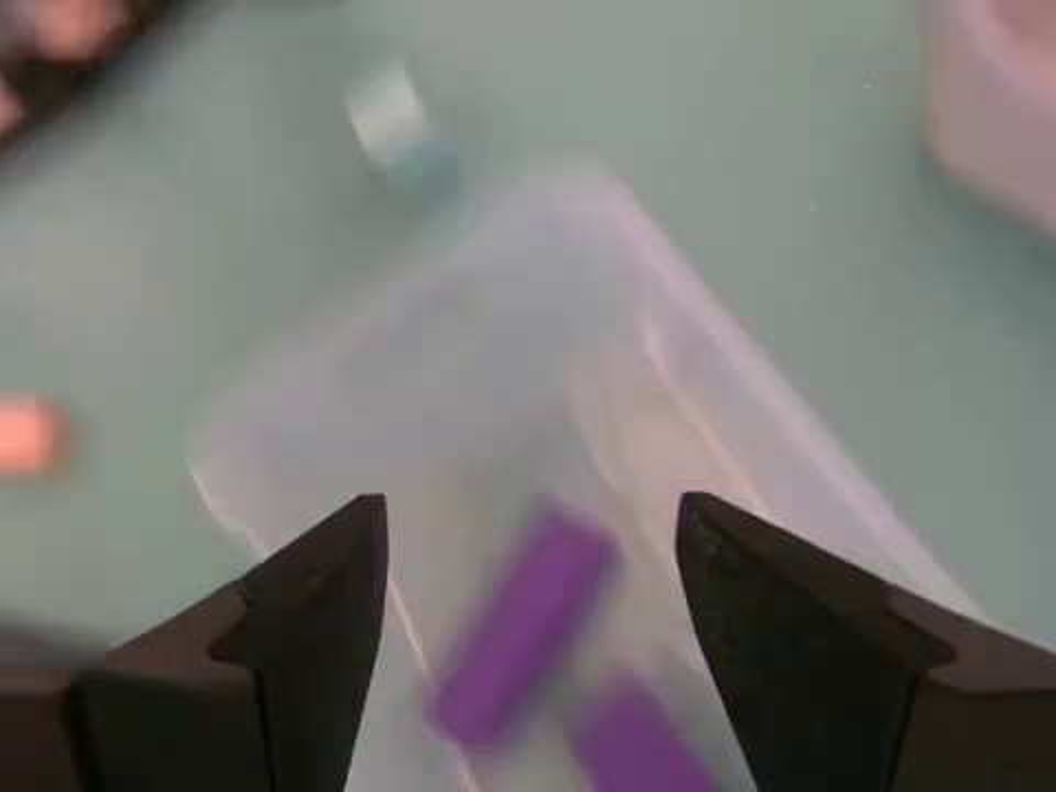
Give me the width of the purple block at 542,601, please. Answer in metres.
Answer: 0.026
What would a ruler say the purple block at 542,601 is, lengthwise in metres?
Answer: 0.071
